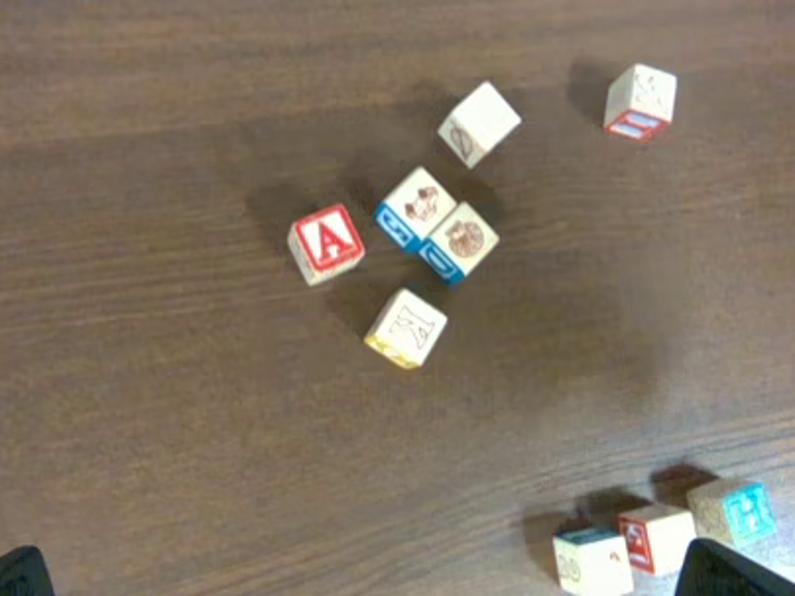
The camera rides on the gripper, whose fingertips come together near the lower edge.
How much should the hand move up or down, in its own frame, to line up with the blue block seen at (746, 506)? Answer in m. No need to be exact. 0.16 metres down
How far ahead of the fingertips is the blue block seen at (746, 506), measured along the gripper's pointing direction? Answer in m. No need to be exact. Approx. 0.21 metres
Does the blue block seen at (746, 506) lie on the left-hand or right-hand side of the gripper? Right
